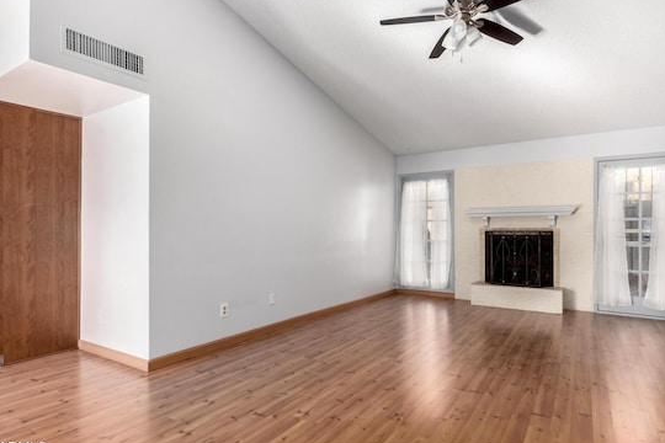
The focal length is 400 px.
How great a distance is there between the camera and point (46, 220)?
4.05 m

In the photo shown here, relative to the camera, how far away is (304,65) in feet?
16.5

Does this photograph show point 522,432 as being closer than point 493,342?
Yes

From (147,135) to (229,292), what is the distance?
67.8 inches

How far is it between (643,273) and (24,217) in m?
7.28

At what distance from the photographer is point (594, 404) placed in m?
2.72

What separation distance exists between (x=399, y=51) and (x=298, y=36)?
3.82 feet

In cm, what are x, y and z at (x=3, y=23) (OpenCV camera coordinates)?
(-253, -153, 316)

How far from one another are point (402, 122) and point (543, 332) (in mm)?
3472

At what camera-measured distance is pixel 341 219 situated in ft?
19.4

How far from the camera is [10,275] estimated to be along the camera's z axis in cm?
383

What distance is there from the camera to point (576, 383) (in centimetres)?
309

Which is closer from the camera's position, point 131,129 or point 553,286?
point 131,129

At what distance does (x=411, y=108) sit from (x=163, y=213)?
11.8 feet

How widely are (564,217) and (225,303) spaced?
4896 millimetres

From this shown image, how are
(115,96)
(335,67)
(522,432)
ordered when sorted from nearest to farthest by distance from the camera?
(522,432) → (115,96) → (335,67)

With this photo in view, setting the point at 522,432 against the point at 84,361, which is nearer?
the point at 522,432

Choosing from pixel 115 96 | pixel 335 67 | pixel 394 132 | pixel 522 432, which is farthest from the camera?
pixel 394 132

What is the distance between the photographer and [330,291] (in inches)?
223

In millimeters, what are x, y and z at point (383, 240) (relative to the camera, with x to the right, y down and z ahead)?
(913, 330, 6991)

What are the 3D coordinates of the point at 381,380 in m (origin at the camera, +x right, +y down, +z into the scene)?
(0.40, 1.28, 3.23)

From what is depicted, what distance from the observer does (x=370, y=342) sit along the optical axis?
4287 mm

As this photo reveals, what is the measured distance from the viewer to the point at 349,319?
5370 mm
